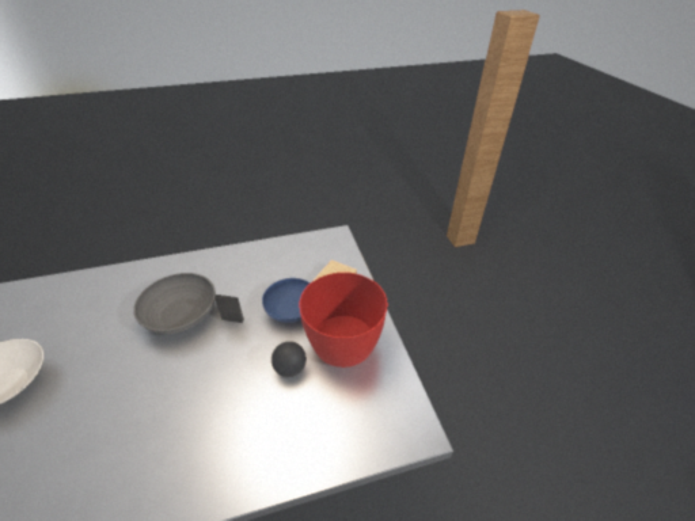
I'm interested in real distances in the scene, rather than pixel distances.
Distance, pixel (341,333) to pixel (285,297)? 16 centimeters
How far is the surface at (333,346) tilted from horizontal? 86 degrees
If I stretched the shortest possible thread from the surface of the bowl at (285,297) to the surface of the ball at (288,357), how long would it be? 6 centimeters
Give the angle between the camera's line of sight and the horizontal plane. 42 degrees
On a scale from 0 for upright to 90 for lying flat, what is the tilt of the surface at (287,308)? 90 degrees
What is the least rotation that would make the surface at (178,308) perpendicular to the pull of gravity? 1 degree
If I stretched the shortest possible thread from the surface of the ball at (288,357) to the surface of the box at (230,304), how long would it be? 13 centimeters
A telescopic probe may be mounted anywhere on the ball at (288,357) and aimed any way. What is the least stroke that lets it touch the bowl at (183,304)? 18 centimeters
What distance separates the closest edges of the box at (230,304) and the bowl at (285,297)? 4 centimeters
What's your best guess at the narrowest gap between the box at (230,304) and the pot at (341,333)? 14 centimeters
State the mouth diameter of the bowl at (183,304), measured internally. 16 centimeters
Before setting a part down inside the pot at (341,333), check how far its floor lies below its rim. 11 centimeters
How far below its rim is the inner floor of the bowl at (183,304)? 4 centimeters
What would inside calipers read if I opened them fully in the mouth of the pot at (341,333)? 16 centimeters
